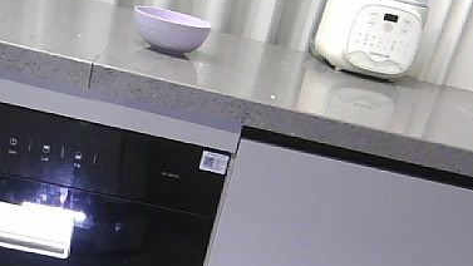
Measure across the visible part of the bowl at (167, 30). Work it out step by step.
True size ≈ 11.5 cm
Opposite edges: (137, 22), (203, 40)
Size in pixels = √((203 - 137)² + (40 - 22)²) = 68 px
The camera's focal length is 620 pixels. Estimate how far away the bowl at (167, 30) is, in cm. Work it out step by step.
Depth = focal length · true size / size in pixels = 620 · 11.5 / 68 = 104.9 cm
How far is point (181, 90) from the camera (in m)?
0.897
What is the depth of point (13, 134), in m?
0.931
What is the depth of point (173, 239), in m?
1.005
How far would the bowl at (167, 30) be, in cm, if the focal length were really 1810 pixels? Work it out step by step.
Depth = focal length · true size / size in pixels = 1810 · 11.5 / 68 = 306.1 cm
